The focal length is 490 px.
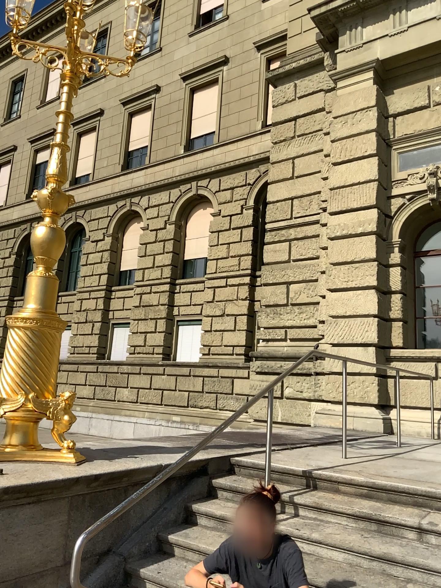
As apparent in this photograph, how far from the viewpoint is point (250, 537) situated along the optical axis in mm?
2291

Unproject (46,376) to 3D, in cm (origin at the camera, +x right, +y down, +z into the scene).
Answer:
(-123, 63, 348)

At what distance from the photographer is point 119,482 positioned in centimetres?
344

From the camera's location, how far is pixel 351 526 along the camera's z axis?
324 centimetres

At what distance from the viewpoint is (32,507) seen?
2.85 meters

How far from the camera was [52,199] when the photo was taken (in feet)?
12.0

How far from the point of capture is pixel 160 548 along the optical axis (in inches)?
136

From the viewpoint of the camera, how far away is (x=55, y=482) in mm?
2945

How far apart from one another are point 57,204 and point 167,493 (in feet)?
7.78

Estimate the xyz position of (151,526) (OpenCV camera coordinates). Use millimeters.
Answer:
(-484, 1697, 3486)

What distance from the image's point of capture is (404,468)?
4098 mm

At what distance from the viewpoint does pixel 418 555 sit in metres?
2.86

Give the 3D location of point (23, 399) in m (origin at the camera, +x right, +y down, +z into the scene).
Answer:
(-1.35, 0.77, 3.35)

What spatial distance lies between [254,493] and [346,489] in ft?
5.72
